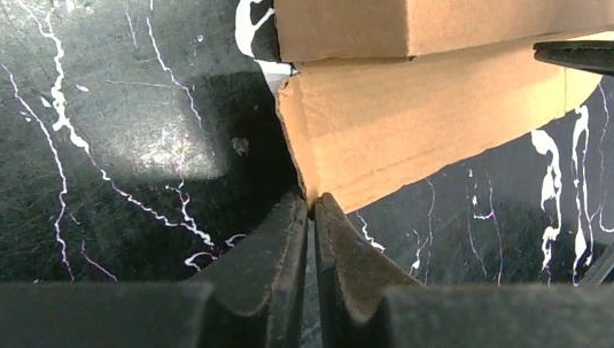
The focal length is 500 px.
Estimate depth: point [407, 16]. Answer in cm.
10.9 cm
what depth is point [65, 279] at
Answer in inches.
4.8 in
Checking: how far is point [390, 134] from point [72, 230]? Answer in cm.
10.9 cm
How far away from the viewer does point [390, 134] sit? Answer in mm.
181 mm
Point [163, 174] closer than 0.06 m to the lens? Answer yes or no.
no
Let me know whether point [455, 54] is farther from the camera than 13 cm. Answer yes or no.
yes
